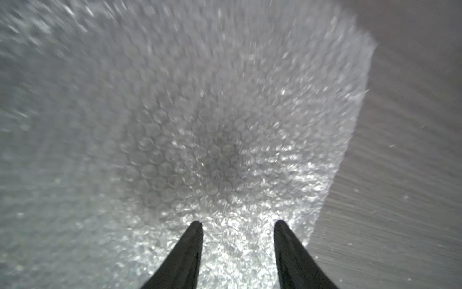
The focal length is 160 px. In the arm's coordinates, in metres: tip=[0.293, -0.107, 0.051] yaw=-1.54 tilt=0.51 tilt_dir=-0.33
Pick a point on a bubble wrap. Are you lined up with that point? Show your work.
Bubble wrap: pixel (178, 111)
Spot straight below the gripper: (225, 207)
Error right in the image ≈ -0.035 m
Error up in the image ≈ 0.069 m
Image right, in the arm's axes = (cos(yaw), sin(yaw)) = (cos(-1.54), sin(-1.54)) = (0.031, -1.000)
Image up, in the arm's axes = (-sin(yaw), cos(yaw)) = (1.000, 0.031)
Move = error right · image right + error up · image up = -0.035 · (0.031, -1.000) + 0.069 · (1.000, 0.031) = (0.068, 0.037) m
New position = tip + move = (0.293, -0.107) + (0.068, 0.037) = (0.361, -0.070) m
Length of the move = √(0.068² + 0.037²) = 0.077 m
Lined up (within 0.02 m)? 0.077 ≥ 0.02, so no
